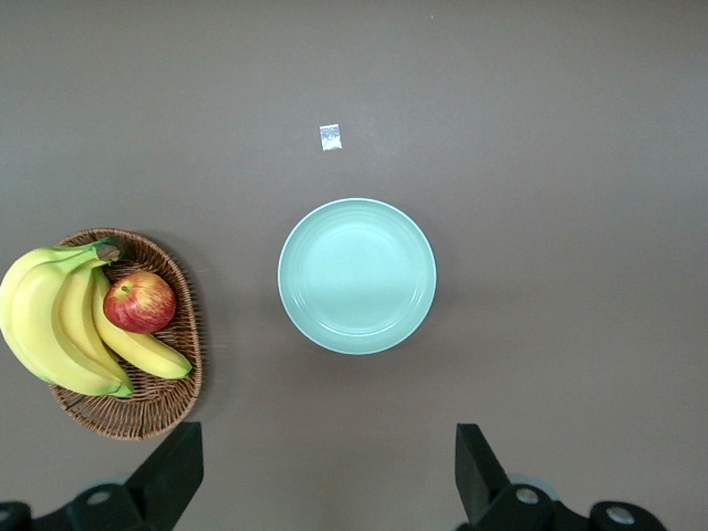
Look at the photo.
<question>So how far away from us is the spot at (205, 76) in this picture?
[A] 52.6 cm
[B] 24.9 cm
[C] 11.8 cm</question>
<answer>A</answer>
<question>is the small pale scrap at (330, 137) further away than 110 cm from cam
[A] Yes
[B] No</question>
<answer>B</answer>
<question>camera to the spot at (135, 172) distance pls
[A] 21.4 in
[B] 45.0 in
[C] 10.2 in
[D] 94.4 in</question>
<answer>A</answer>
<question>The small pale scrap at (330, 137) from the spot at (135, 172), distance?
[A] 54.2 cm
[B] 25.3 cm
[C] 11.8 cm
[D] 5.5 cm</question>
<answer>B</answer>
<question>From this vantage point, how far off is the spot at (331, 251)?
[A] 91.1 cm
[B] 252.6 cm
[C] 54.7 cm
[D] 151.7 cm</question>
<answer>C</answer>
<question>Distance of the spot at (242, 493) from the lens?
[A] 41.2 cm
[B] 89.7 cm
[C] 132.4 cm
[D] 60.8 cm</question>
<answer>D</answer>
